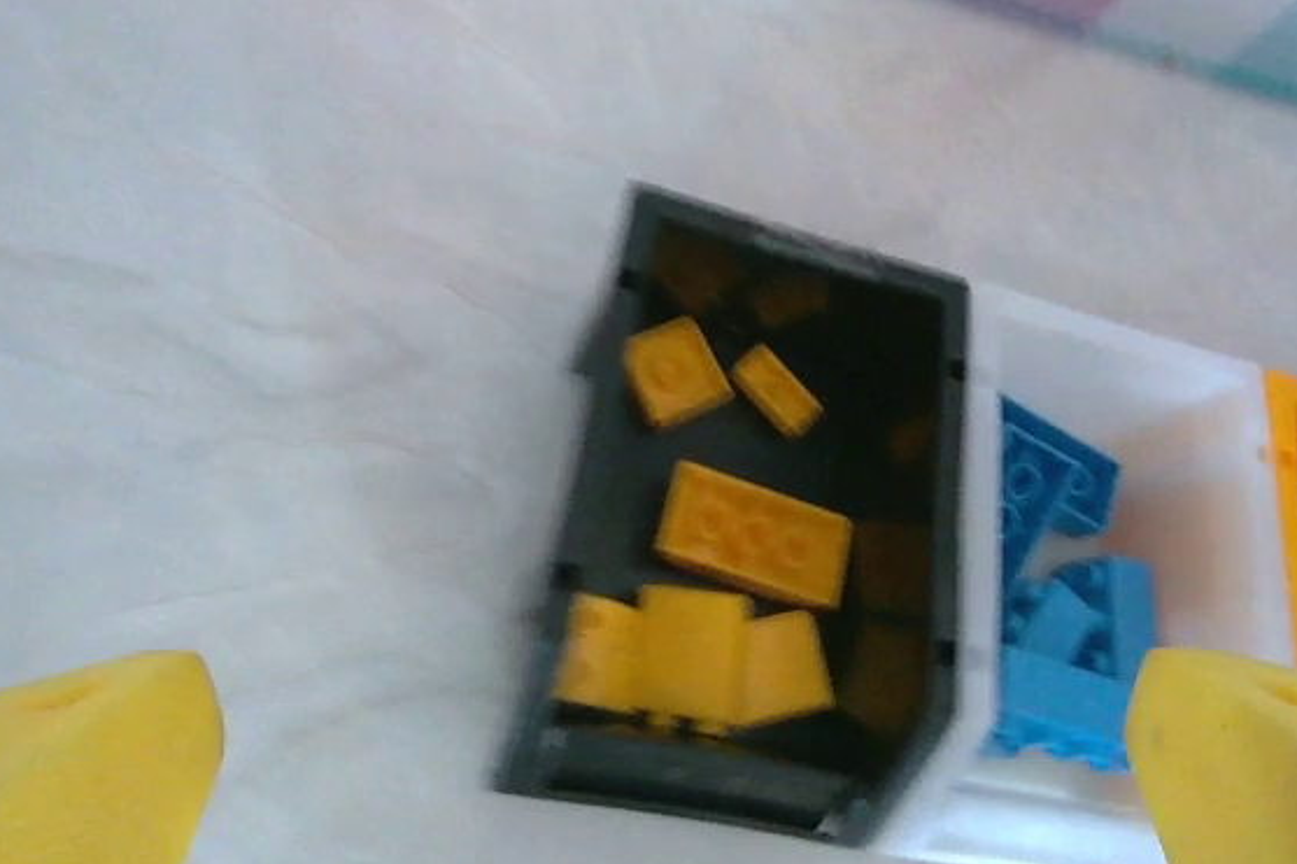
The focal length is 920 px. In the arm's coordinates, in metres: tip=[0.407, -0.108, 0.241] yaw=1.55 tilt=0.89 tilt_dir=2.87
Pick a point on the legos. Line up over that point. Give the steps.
Legos: pixel (750, 534)
Going straight down, the gripper lands at: (460, 727)
Gap right in the picture ≈ 0.092 m
Gap up in the picture ≈ 0.062 m
Picture right, in the arm's axes = (cos(yaw), sin(yaw)) = (cos(1.55), sin(1.55)) = (0.021, 1.000)
Picture up, in the arm's axes = (-sin(yaw), cos(yaw)) = (-1.000, 0.021)
Move = gap right · picture right + gap up · picture up = 0.092 · (0.021, 1.000) + 0.062 · (-1.000, 0.021) = (-0.060, 0.093) m
Goal = tip + move = (0.407, -0.108) + (-0.060, 0.093) = (0.347, -0.015) m
Length of the move = √((-0.060)² + 0.093²) = 0.111 m
Lined up to begin with (within 0.02 m)? 0.111 ≥ 0.02, so no
